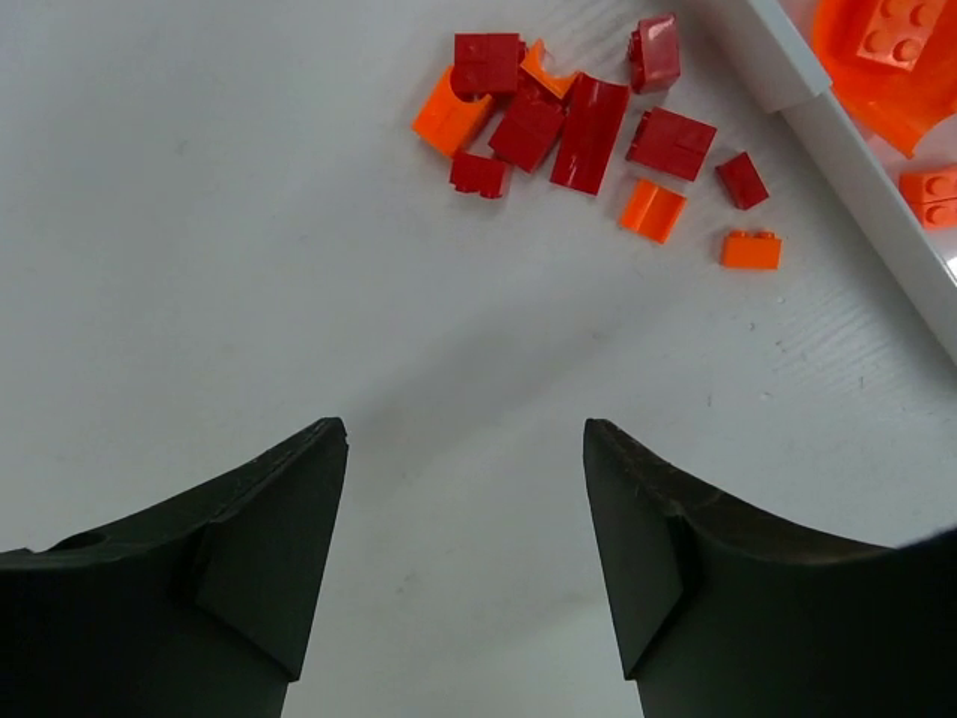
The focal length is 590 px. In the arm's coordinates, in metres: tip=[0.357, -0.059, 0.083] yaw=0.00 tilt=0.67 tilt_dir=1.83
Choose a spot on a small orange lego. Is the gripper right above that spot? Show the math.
Small orange lego: at (652, 210)
Spot straight below the gripper: (503, 367)
Offset right in the image ≈ 0.049 m
Offset up in the image ≈ 0.055 m
Image right, in the arm's axes = (cos(yaw), sin(yaw)) = (cos(0.00), sin(0.00)) = (1.000, 0.000)
Image up, in the arm's axes = (-sin(yaw), cos(yaw)) = (0.000, 1.000)
Move = offset right · image right + offset up · image up = 0.049 · (1.000, 0.000) + 0.055 · (0.000, 1.000) = (0.049, 0.055) m
Target = tip + move = (0.357, -0.059) + (0.049, 0.055) = (0.406, -0.004) m
Length of the move = √(0.049² + 0.055²) = 0.074 m
Lined up (within 0.02 m)? 0.074 ≥ 0.02, so no
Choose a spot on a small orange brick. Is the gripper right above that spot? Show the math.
Small orange brick: at (755, 250)
Spot straight below the gripper: (503, 367)
Offset right in the image ≈ 0.081 m
Offset up in the image ≈ 0.043 m
Image right, in the arm's axes = (cos(yaw), sin(yaw)) = (cos(0.00), sin(0.00)) = (1.000, 0.000)
Image up, in the arm's axes = (-sin(yaw), cos(yaw)) = (0.000, 1.000)
Move = offset right · image right + offset up · image up = 0.081 · (1.000, 0.000) + 0.043 · (0.000, 1.000) = (0.081, 0.043) m
Target = tip + move = (0.357, -0.059) + (0.081, 0.043) = (0.438, -0.016) m
Length of the move = √(0.081² + 0.043²) = 0.092 m
Lined up (within 0.02 m)? 0.092 ≥ 0.02, so no
